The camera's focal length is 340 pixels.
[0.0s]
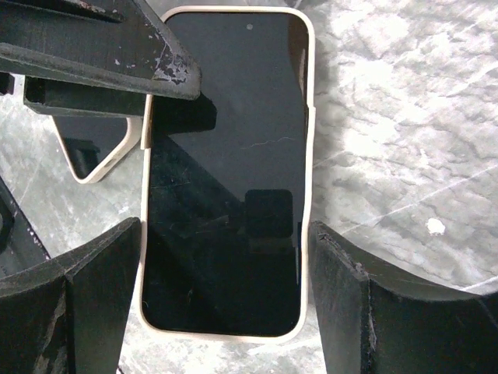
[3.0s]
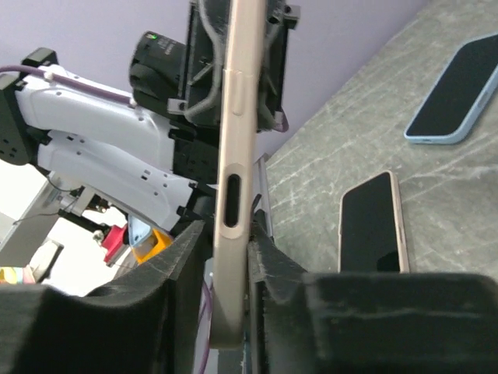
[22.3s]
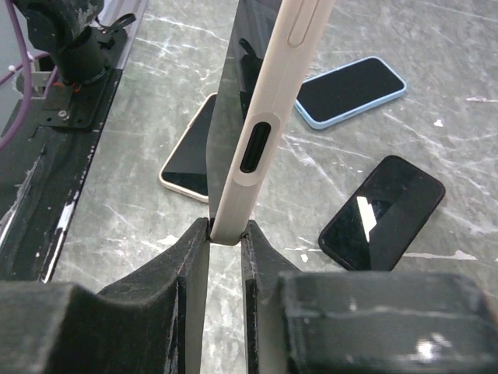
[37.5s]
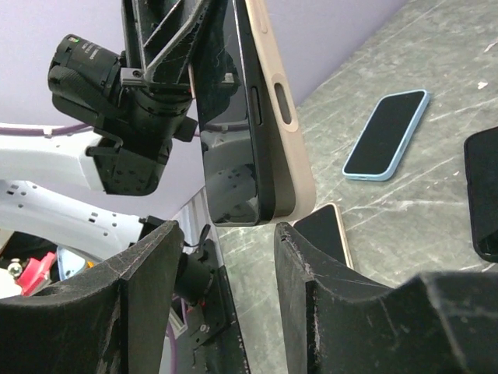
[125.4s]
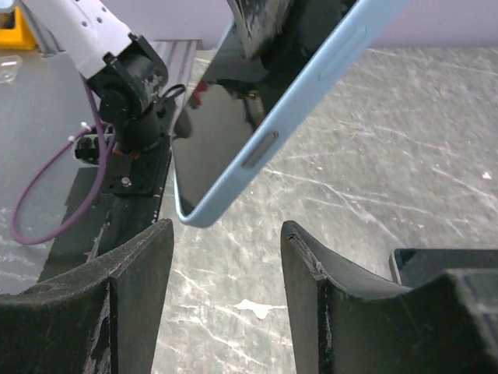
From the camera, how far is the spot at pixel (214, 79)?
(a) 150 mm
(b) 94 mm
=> (a) 150 mm
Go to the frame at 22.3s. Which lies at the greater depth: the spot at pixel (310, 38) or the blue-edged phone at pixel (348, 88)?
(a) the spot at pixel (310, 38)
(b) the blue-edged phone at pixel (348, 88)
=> (b) the blue-edged phone at pixel (348, 88)
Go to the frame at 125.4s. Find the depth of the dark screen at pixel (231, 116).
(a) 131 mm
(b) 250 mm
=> (a) 131 mm
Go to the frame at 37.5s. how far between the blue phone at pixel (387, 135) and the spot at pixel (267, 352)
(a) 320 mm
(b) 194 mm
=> (a) 320 mm
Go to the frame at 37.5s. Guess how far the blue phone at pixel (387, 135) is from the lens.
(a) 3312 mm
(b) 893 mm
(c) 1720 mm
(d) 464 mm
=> (d) 464 mm
